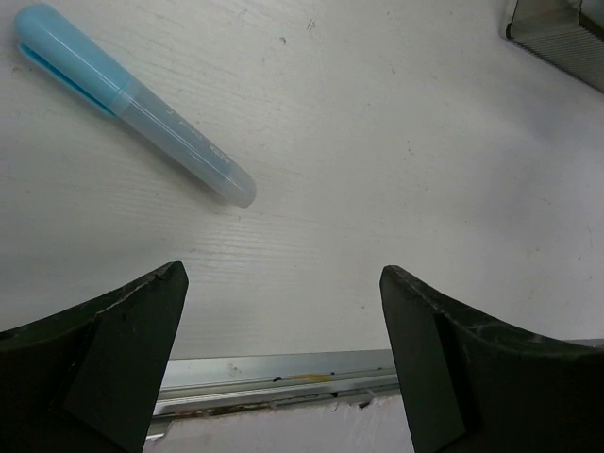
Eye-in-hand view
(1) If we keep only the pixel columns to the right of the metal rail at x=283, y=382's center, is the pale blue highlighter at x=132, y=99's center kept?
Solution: no
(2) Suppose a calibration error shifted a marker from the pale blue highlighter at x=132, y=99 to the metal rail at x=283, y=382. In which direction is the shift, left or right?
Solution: right
